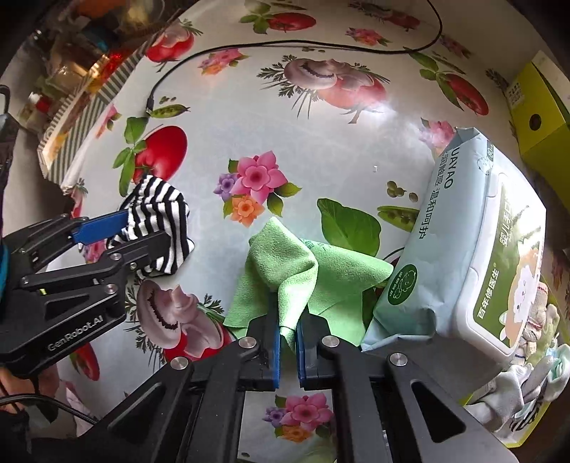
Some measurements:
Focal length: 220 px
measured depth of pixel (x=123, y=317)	3.3 inches
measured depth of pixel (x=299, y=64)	6.5 inches
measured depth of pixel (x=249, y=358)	2.8 inches
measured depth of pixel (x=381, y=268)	4.4 inches
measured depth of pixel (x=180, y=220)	5.6 inches
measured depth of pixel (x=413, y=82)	6.0 inches
